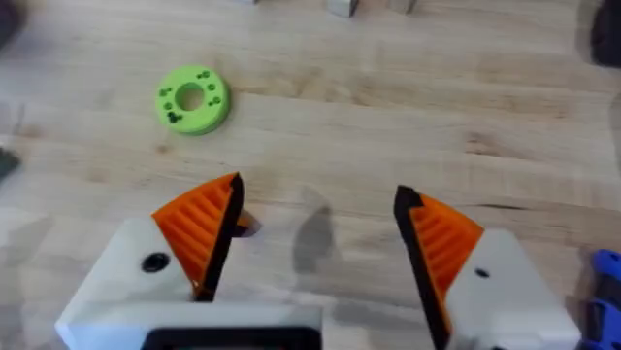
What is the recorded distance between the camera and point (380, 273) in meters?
0.39

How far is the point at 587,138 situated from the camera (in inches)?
15.97

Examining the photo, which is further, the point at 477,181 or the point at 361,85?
the point at 361,85

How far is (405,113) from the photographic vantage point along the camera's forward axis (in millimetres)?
428

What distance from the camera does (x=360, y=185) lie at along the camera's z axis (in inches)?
16.27

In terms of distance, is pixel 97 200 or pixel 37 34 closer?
pixel 97 200

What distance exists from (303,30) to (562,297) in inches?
16.81

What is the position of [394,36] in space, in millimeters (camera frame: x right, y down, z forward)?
(101, -169, 451)

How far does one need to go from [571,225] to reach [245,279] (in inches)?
14.36

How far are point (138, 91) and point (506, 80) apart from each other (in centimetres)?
46.1

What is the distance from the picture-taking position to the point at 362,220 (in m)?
0.41

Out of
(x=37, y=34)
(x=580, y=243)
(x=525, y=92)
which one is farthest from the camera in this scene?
(x=37, y=34)

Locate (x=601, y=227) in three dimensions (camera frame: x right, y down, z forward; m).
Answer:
(0.310, 0.062, 0.384)

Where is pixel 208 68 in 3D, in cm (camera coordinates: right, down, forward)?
(-13.1, -12.4, 43.7)

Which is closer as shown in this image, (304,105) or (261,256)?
(261,256)

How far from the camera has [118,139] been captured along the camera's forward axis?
447 mm

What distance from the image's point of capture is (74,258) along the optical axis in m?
0.42

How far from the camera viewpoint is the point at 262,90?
0.45m

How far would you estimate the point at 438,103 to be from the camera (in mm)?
428

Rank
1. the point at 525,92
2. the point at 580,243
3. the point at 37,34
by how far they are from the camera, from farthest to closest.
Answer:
1. the point at 37,34
2. the point at 525,92
3. the point at 580,243

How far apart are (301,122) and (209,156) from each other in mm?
120

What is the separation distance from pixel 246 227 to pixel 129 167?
0.17 m

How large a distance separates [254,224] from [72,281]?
224 mm
